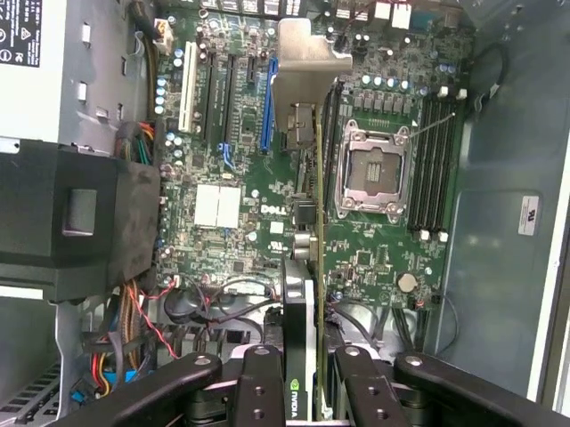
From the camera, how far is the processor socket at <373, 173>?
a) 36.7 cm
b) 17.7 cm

a) 36.7 cm

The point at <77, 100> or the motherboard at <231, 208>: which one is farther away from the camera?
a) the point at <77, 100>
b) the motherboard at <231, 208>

b) the motherboard at <231, 208>

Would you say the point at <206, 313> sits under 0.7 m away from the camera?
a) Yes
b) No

a) Yes

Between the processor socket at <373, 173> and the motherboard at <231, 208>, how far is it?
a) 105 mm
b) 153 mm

b) 153 mm

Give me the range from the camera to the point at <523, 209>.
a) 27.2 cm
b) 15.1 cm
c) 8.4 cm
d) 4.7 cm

a) 27.2 cm

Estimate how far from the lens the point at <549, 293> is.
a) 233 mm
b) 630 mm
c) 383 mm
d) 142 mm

a) 233 mm

